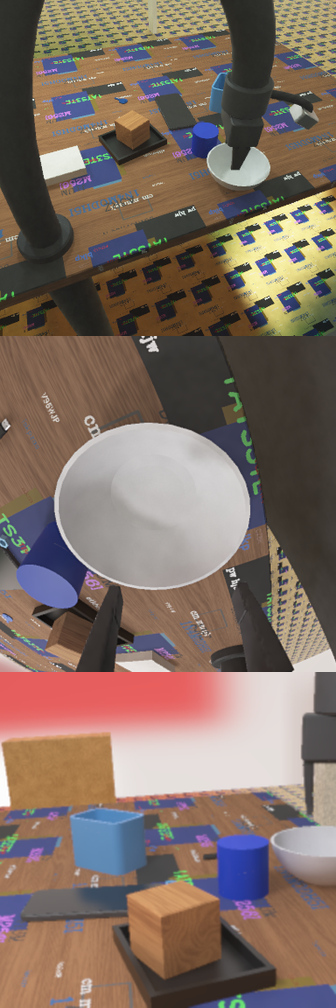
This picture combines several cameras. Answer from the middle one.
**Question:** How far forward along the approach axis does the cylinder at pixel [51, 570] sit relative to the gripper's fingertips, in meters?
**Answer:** 0.025 m

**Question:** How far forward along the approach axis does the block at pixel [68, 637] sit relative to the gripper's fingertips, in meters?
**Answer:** 0.041 m

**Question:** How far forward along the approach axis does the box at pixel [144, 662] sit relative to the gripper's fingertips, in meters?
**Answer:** 0.060 m

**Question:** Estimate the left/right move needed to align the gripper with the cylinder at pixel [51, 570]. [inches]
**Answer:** 3.5 in left

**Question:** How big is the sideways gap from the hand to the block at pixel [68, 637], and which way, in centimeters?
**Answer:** 13.1 cm left

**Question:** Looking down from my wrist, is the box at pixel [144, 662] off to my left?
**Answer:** Yes

